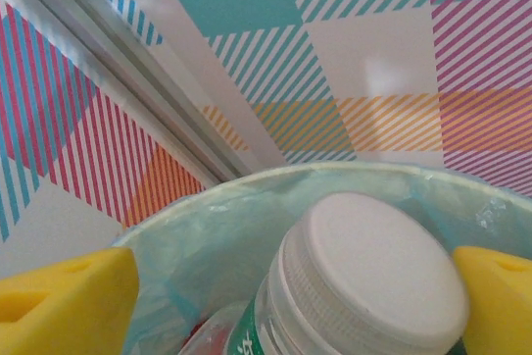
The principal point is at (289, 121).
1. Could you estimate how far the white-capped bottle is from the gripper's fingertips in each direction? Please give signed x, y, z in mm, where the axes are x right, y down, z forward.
(17, -3, -14)
